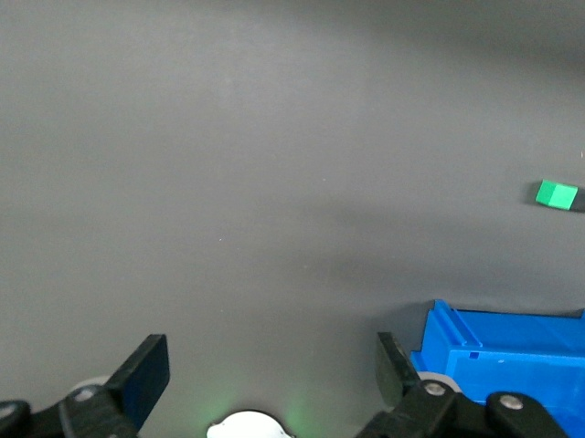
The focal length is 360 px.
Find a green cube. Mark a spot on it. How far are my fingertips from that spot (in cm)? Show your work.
Where the fingertips would meet: at (273, 356), depth ~ 16.4 cm
Green cube: at (555, 195), depth ~ 55.7 cm
Ahead = object depth - fingertip depth = 55.7 - 16.4 = 39.3 cm
Right of the fingertips ~ 42.3 cm
Down from the fingertips ~ -10.6 cm
Total distance = sqrt(ahead**2 + right**2 + down**2) = sqrt(39.3**2 + 42.3**2 + (-10.6)**2) = 58.7 cm
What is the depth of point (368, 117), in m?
0.56
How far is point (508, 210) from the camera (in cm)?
59.7
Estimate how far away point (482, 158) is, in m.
0.57
